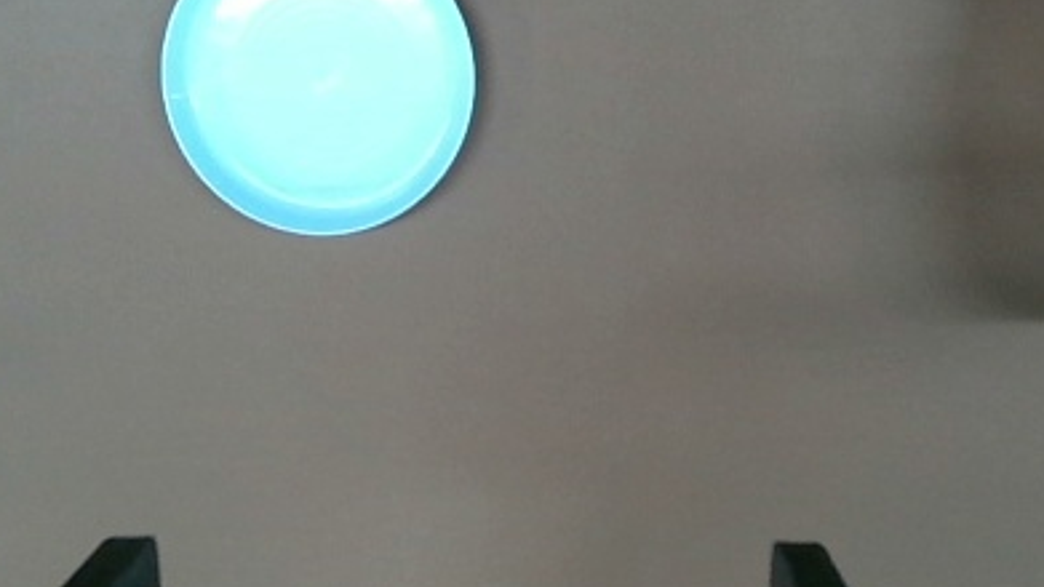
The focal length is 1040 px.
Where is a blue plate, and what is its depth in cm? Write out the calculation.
Pixel: (316, 44)
Edges: (164, 76), (473, 76)
Span in the image = 473 − 164 = 309 px
Physical span ≈ 18.2 cm
Depth = focal length × physical span / span in the image = 1040 × 18.2 / 309 = 61.3 cm
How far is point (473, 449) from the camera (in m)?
0.653
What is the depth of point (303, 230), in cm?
61.7
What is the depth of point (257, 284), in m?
0.641
